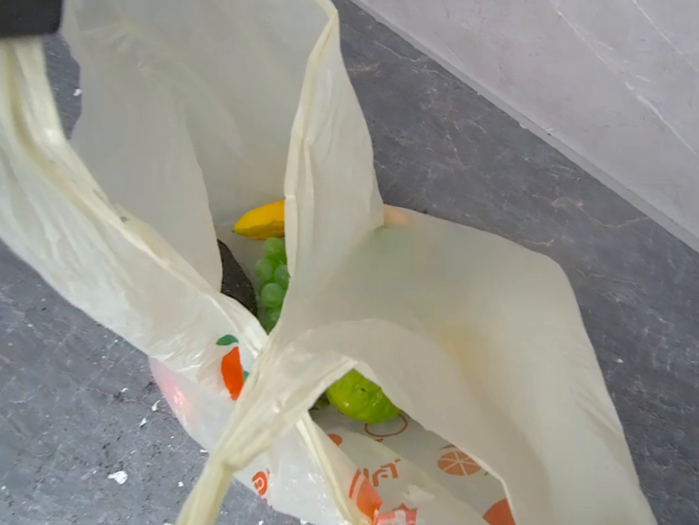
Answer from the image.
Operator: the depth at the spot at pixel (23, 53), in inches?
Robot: Approx. 4.3 in
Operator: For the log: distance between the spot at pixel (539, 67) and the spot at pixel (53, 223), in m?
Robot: Approx. 0.509 m
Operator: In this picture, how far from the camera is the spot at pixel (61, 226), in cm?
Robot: Approx. 12.8 cm
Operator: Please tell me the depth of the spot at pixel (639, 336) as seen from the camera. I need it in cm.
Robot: Approx. 40.1 cm
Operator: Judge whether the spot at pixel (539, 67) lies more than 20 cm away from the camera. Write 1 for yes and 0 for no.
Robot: 1
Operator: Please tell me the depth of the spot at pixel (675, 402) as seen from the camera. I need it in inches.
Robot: Approx. 14.7 in
